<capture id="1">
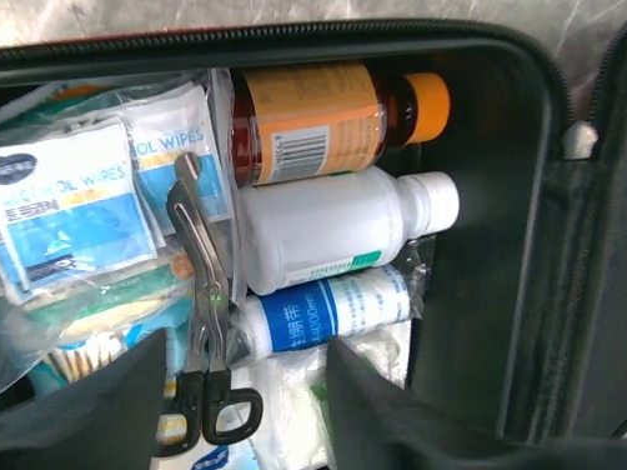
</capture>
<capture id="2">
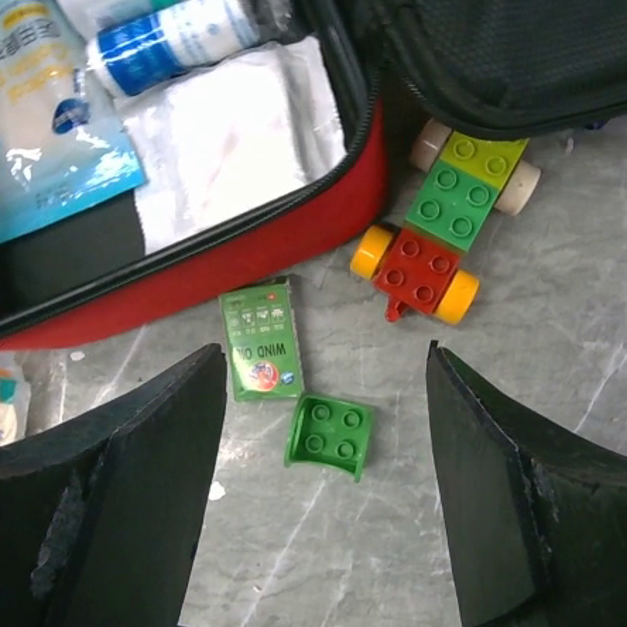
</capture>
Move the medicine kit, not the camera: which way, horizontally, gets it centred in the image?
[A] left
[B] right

[A]

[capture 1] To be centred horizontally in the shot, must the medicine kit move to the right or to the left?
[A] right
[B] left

[A]

